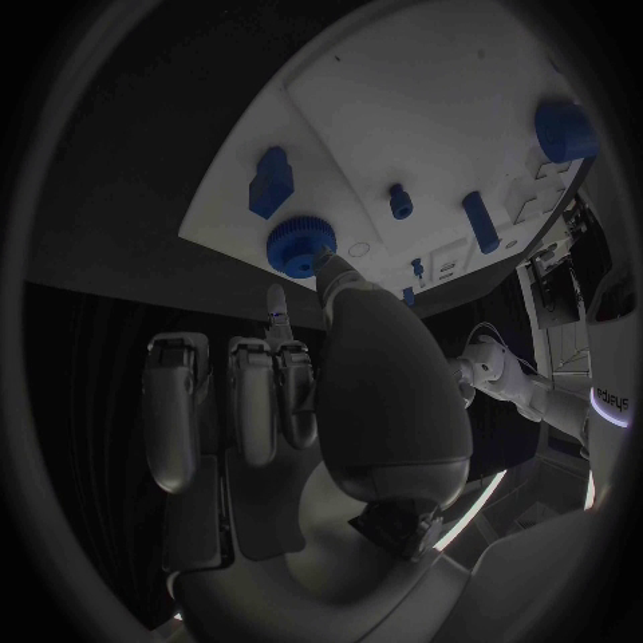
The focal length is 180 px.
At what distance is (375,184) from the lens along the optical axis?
91mm

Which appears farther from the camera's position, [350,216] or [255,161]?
[350,216]

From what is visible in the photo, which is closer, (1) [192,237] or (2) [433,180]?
(2) [433,180]

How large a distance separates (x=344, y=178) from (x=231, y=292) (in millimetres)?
182

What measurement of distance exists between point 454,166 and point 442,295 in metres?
0.438

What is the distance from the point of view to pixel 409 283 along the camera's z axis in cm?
29.2

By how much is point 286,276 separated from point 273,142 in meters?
0.138

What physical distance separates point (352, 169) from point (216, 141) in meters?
0.075

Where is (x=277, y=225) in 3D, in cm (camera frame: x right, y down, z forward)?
(-3.1, -5.9, 12.9)

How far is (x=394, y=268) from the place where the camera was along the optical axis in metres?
0.231

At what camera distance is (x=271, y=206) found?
0.080 metres

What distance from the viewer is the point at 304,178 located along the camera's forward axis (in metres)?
0.097

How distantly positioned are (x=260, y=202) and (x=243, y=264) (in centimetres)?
10.8

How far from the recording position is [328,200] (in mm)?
116

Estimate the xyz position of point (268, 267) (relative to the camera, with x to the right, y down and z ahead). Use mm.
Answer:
(-51, -45, 180)

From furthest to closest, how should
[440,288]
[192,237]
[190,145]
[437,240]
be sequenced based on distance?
[440,288], [437,240], [192,237], [190,145]

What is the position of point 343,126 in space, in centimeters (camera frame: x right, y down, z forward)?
(1.1, -6.8, 6.0)

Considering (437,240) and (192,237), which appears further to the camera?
(437,240)

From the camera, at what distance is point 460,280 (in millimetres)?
334

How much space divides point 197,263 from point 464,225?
0.287 m

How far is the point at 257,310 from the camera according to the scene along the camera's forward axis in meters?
0.291

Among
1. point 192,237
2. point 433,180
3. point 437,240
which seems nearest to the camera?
point 433,180

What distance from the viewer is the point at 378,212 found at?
0.113m
